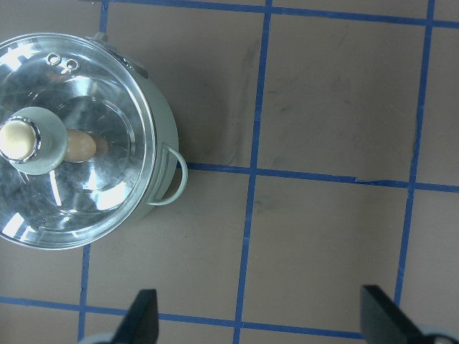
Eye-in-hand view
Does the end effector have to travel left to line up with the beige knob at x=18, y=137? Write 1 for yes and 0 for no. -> 1
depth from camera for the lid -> 41.6 cm
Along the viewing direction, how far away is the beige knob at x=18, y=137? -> 30.4 cm
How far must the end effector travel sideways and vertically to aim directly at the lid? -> left by 20.6 cm and up by 8.2 cm
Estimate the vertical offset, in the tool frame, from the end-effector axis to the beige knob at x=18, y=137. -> up by 7.6 cm
